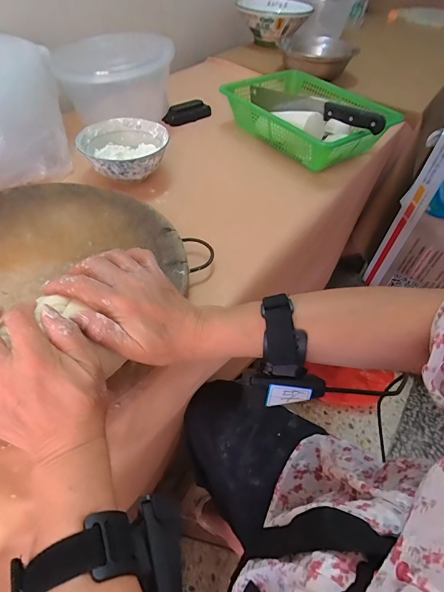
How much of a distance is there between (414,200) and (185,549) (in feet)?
3.203

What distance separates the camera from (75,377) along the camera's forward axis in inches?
9.85

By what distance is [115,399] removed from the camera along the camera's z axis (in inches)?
13.77

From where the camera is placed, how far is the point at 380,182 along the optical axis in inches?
37.96

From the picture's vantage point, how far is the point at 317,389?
33.0cm

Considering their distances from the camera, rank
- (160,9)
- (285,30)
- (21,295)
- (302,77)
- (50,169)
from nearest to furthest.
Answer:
(21,295) < (50,169) < (302,77) < (285,30) < (160,9)

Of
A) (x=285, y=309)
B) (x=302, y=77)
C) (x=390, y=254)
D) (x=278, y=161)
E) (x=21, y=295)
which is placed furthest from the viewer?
(x=390, y=254)

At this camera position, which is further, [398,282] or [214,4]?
[214,4]

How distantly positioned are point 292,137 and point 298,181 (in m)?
0.081

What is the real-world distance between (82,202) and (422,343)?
17.53 inches

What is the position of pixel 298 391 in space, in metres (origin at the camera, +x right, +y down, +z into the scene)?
(0.070, 0.087, 0.326)

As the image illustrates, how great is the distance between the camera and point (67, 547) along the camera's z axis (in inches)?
7.95

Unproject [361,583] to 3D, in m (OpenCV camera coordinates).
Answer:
(0.097, 0.200, 0.248)

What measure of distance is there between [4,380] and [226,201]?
48.2 cm

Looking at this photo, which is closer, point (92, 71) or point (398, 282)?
point (92, 71)

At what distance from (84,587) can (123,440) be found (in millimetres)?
164

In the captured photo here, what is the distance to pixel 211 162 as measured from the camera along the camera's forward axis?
25.13 inches

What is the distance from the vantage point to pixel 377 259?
3.137ft

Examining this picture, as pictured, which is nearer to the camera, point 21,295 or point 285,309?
point 285,309

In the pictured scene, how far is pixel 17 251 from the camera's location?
1.406 feet

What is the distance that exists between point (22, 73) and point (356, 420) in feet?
3.827

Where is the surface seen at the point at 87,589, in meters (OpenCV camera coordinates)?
(-0.071, 0.154, 0.188)

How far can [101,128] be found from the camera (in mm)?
611
